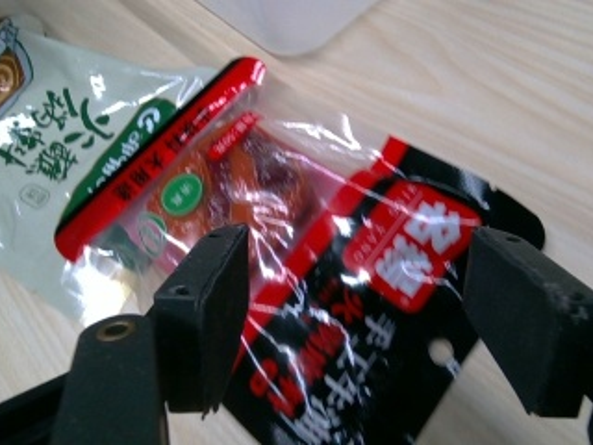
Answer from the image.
Operator: Find which of pixel column 197, row 234 and pixel column 86, row 184 lies farther from the camera. Answer in a sentence.
Robot: Given pixel column 197, row 234 and pixel column 86, row 184, the farther one from the lens is pixel column 86, row 184.
Operator: Looking at this photo, would you say the red-and-black packet @ column 362, row 251 is nearer to the camera than pixel column 184, row 351?
Robot: no
Operator: What is the distance between the camera and pixel column 523, row 208? Answer in a sentence.
Robot: The camera depth at pixel column 523, row 208 is 143mm.
Operator: the depth at pixel column 308, row 25? Answer in a sentence.
Robot: The estimated depth of pixel column 308, row 25 from the camera is 204mm.
